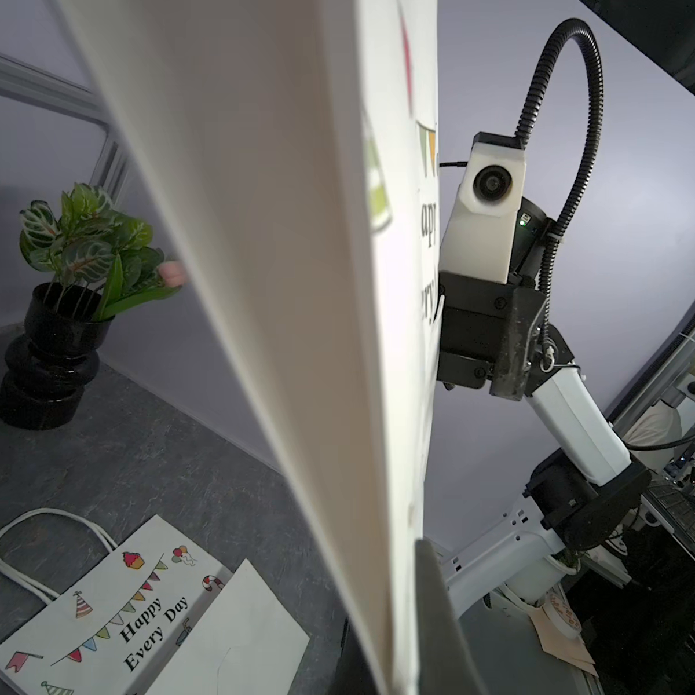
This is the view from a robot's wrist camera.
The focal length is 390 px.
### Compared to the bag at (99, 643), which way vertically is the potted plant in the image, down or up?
Up.

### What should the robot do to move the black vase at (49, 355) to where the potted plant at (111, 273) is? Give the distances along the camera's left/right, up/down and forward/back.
8.6 centimeters right, 10.3 centimeters up, 0.3 centimeters back.

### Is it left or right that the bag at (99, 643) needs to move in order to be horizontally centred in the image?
Right.

